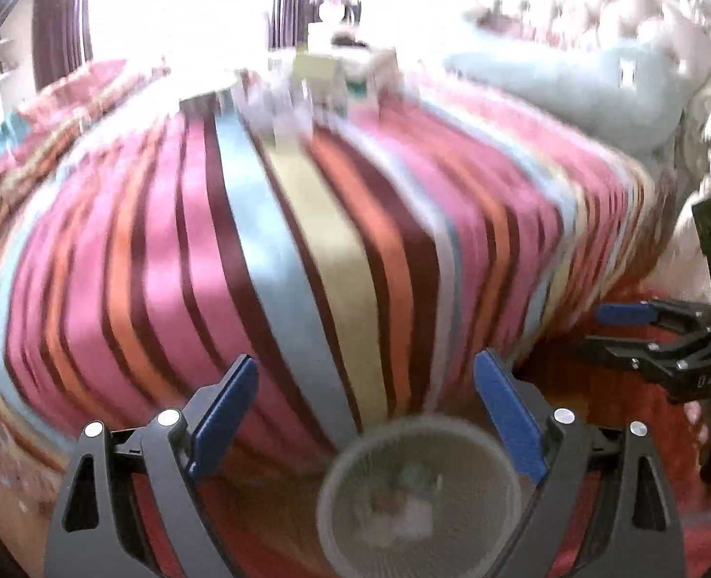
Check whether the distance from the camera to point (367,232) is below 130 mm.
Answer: Nope
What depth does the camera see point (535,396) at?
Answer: 7.5 cm
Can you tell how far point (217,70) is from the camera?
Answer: 71.6 cm
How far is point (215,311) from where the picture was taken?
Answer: 15.3 cm
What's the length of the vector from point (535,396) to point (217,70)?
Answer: 112.2 cm
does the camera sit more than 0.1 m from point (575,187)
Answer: Yep
